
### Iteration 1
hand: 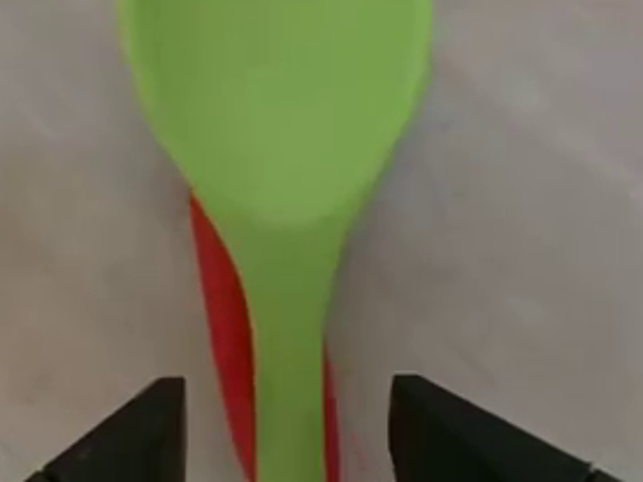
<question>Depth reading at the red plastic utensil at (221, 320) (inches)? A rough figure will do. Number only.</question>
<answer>5</answer>

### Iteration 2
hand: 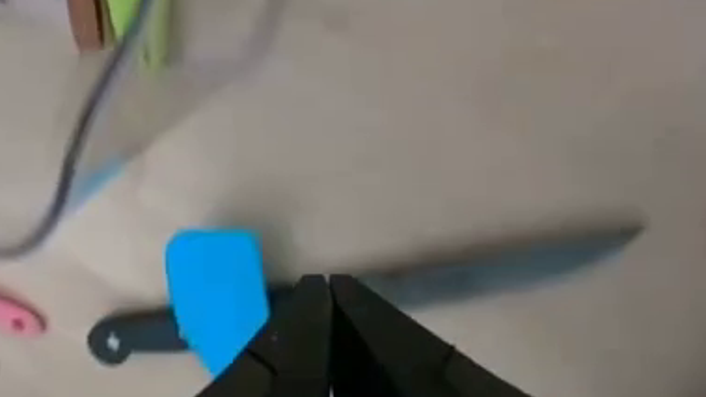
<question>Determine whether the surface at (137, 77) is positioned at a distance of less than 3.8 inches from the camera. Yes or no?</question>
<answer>no</answer>

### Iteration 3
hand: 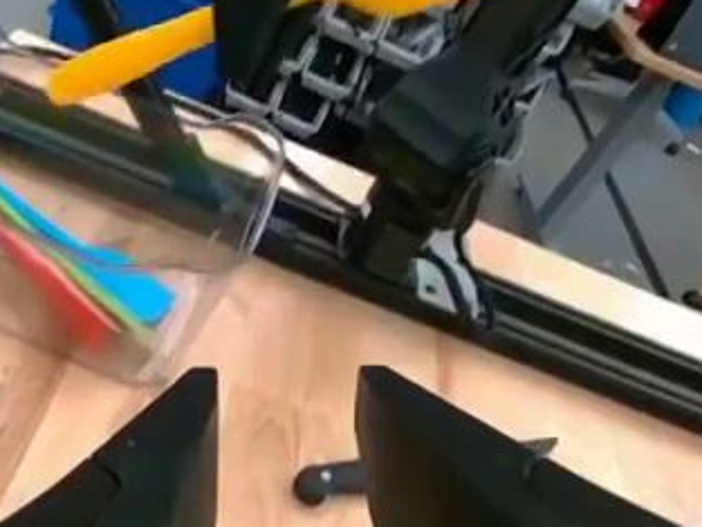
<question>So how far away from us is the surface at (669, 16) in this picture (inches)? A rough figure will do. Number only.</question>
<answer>80</answer>
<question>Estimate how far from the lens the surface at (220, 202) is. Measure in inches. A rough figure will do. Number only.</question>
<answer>21</answer>
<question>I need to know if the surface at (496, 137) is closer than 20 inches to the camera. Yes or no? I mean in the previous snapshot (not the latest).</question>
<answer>yes</answer>
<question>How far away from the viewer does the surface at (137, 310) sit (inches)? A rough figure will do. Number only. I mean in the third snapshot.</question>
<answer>17</answer>
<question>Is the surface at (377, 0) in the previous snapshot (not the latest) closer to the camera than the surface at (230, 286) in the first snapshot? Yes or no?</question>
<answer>no</answer>
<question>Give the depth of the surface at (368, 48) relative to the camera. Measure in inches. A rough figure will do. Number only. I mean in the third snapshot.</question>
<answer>82</answer>
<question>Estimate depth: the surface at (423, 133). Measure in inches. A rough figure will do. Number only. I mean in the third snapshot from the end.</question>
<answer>5</answer>
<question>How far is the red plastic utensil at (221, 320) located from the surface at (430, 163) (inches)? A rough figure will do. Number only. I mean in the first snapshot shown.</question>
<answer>2</answer>
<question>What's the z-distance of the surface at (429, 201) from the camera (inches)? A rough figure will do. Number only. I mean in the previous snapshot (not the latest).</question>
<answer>8</answer>
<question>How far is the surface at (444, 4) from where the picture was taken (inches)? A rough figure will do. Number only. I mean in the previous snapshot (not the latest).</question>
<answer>7</answer>
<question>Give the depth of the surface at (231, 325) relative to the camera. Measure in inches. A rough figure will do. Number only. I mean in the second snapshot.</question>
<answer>9</answer>
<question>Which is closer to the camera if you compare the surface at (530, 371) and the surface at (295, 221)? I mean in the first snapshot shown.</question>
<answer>surface at (295, 221)</answer>
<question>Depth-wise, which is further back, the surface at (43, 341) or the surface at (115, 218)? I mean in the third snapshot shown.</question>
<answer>surface at (115, 218)</answer>
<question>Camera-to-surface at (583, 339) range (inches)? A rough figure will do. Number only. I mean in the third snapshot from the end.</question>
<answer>5</answer>
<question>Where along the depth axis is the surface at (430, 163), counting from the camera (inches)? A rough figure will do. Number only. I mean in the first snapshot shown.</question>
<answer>5</answer>
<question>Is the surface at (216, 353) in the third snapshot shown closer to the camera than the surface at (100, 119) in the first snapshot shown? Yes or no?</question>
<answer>no</answer>
